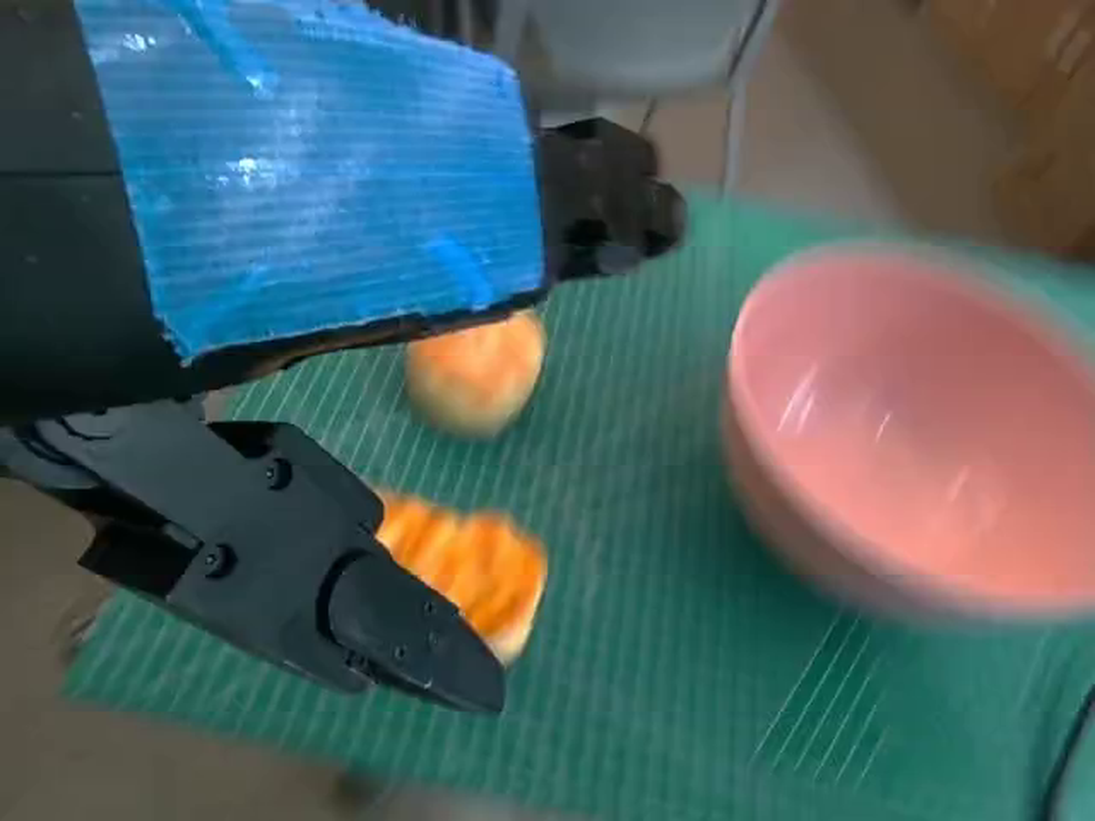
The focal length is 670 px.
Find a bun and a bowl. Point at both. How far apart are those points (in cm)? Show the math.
Bun: pixel (474, 375), depth ~ 33.8 cm
Bowl: pixel (916, 452), depth ~ 36.7 cm
Gap in the image plane ~ 24.3 cm
Depth gap = 36.7 - 33.8 = 2.9 cm
Total distance = sqrt(gap in the image plane**2 + depth gap**2) = sqrt(24.3**2 + 2.9**2) = 24.5 cm
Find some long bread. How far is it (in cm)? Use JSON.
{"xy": [464, 573], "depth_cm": 27.5}
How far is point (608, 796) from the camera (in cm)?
27.7
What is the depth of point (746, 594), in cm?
33.3
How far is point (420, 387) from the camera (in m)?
0.351
